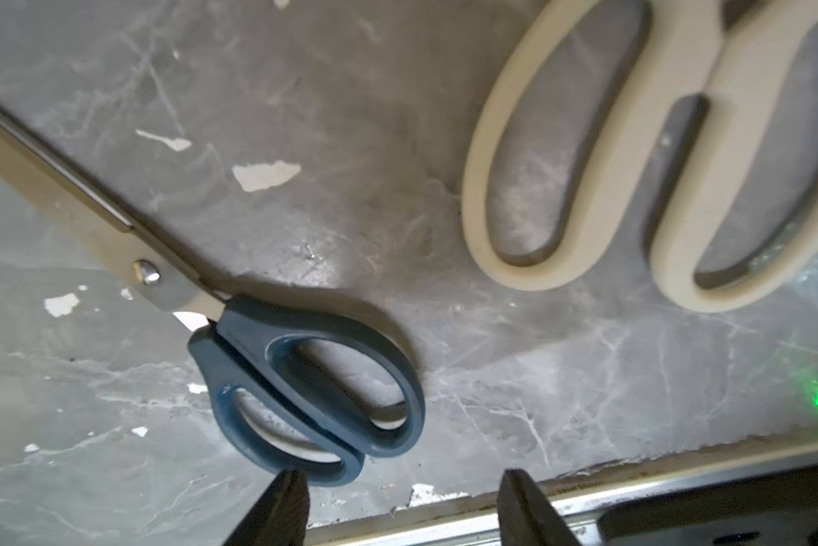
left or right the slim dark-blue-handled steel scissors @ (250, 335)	Left.
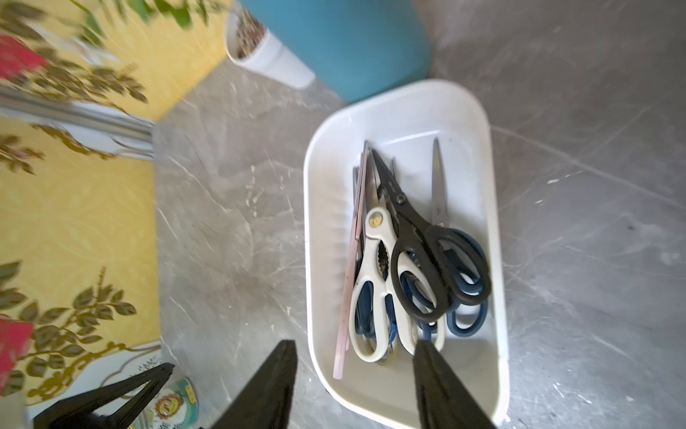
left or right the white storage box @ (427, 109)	Right.
